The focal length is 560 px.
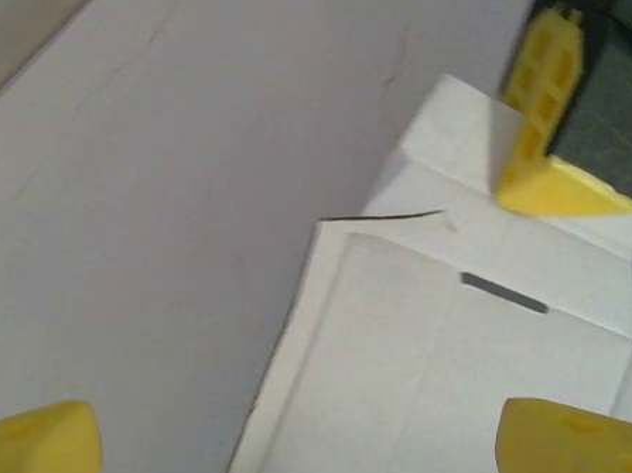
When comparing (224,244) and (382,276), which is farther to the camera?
(224,244)

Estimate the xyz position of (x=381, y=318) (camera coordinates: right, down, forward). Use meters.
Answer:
(0.023, 0.029, 0.200)

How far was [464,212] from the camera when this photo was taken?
0.642 ft

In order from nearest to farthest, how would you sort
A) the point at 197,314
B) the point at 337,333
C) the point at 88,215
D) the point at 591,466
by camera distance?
the point at 591,466 → the point at 337,333 → the point at 197,314 → the point at 88,215

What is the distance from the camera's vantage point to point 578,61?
5.98 inches

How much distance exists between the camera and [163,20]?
39.0 cm

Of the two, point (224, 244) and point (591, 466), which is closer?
point (591, 466)

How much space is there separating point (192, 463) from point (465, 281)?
178 millimetres

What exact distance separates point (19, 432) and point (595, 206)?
16.5 centimetres

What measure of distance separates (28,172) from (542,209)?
32.0 centimetres

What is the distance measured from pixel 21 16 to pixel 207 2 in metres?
0.136

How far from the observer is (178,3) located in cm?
39.3

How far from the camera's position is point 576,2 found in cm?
15.8

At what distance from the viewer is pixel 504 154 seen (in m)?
0.187

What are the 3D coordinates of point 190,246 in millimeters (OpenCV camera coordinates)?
(-75, 6, 330)

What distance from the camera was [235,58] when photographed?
371 mm

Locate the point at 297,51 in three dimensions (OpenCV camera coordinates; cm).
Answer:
(-1.3, -12.3, 36.7)

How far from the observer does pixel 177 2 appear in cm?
39.3

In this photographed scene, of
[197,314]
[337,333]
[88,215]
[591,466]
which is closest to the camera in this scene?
[591,466]

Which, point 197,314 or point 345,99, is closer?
point 197,314

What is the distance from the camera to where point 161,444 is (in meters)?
0.294

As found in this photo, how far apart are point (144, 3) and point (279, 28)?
4.20 inches

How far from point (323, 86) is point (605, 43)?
230mm
